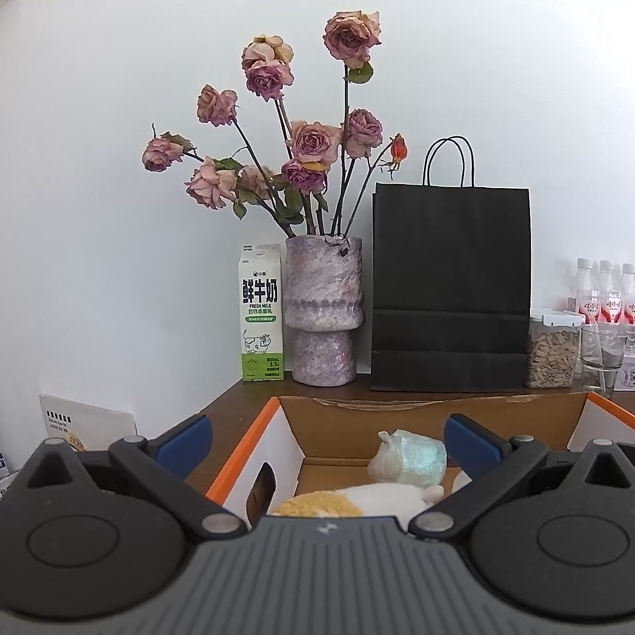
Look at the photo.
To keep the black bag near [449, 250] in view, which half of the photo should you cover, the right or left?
Left.
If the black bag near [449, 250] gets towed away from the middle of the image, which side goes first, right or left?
Right.
